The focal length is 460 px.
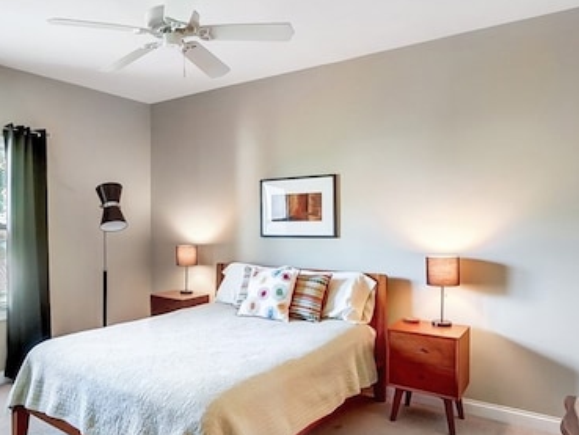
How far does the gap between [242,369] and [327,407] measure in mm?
693

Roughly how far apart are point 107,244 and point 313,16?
2917mm

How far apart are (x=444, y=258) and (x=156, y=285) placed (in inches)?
121

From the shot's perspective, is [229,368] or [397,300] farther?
[397,300]

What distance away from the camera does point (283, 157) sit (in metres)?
4.20

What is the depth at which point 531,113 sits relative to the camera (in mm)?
3270

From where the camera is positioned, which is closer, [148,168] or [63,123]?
[63,123]

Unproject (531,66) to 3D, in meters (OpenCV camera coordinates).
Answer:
(1.53, -0.97, 3.27)

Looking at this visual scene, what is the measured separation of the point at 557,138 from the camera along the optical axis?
3.20m

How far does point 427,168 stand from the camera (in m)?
3.58

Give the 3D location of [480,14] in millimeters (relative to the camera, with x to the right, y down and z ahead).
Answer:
(1190, -1290, 3170)

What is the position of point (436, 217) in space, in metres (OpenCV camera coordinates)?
(1.04, 0.00, 3.55)

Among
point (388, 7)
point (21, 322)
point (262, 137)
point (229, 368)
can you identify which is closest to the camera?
point (229, 368)

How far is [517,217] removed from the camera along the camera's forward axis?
3.30 metres

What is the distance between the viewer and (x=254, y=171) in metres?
4.36

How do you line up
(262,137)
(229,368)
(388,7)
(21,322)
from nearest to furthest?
(229,368) → (388,7) → (21,322) → (262,137)

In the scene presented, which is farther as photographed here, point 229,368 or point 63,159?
point 63,159

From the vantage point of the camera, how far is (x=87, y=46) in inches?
128

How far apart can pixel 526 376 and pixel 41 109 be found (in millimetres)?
4302

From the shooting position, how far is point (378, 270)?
3762 millimetres

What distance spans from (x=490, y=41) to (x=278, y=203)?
1.98 m

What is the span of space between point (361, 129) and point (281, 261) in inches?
52.4

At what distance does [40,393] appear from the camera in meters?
2.42
